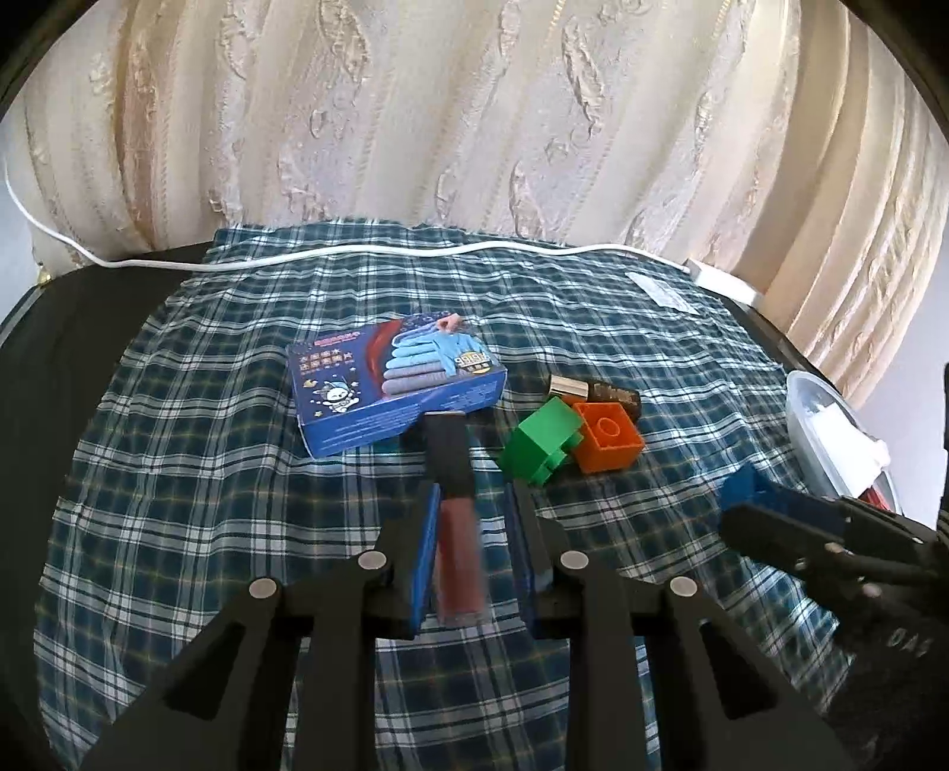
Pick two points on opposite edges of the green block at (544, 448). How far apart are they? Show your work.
Actual size ~ 2.5 cm
Endpoints: (518, 426), (562, 463)
Size in the image = sqrt((562 - 518)**2 + (463 - 426)**2) = 57 px
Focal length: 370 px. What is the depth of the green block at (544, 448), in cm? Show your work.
Depth = focal length * actual size / size in the image = 370 * 2.5 / 57 = 16.2 cm
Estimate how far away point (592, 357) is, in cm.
25.5
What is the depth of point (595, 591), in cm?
6.6
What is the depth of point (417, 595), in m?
0.072
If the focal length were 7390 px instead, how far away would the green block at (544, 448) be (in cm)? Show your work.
Depth = focal length * actual size / size in the image = 7390 * 2.5 / 57 = 324.1 cm
